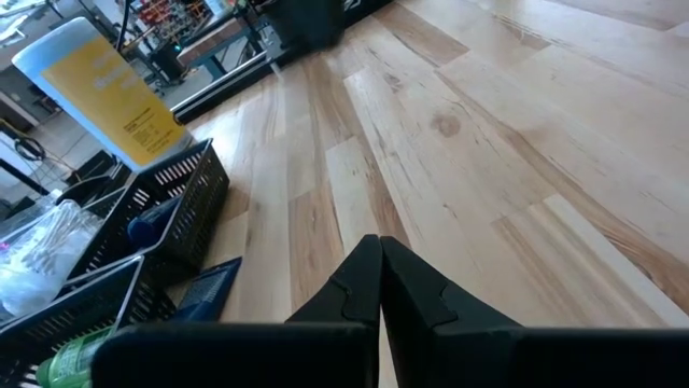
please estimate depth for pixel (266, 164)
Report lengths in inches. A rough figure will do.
around 15 inches
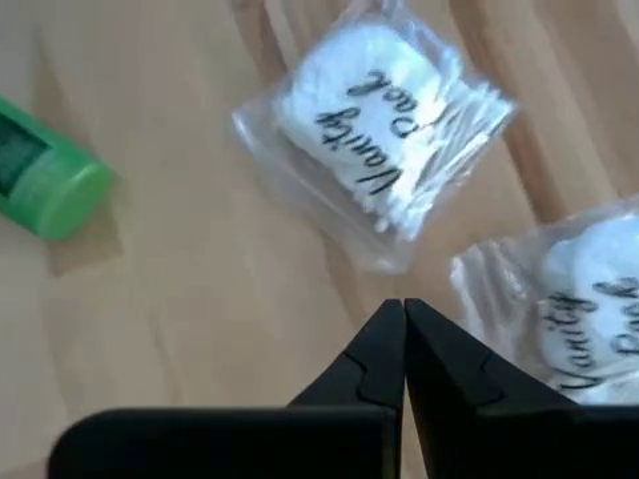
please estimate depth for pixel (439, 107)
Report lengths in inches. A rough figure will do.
around 7 inches
